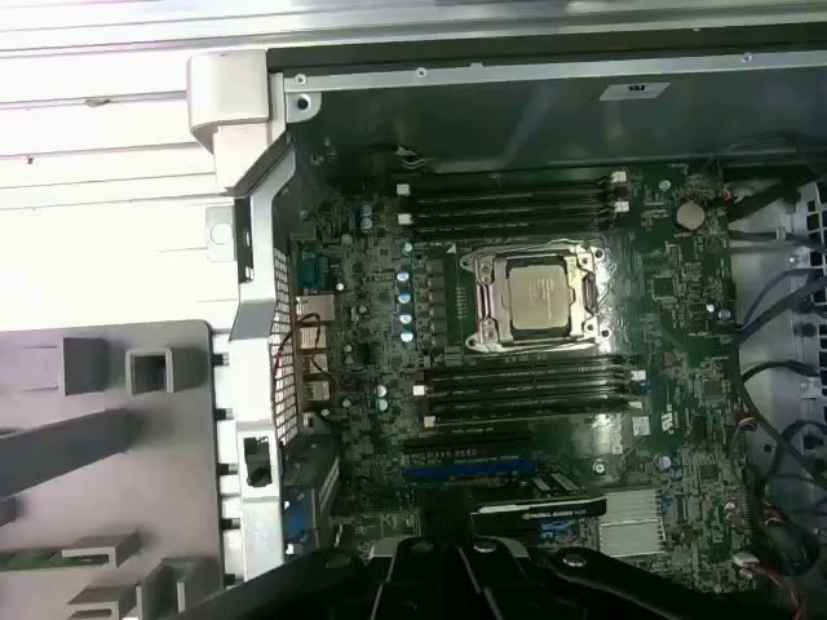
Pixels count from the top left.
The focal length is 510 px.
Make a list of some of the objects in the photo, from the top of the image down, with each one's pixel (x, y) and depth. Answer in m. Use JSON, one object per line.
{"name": "black cable", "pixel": [748, 206], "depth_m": 0.373}
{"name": "black cable", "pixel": [764, 237], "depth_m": 0.374}
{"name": "silver CPU processor", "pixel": [534, 297], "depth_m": 0.353}
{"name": "black cable", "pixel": [791, 301], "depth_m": 0.355}
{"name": "green computer motherboard", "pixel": [517, 337], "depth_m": 0.354}
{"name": "silver metal heatsink", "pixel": [632, 525], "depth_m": 0.346}
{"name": "black cable", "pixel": [800, 552], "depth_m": 0.352}

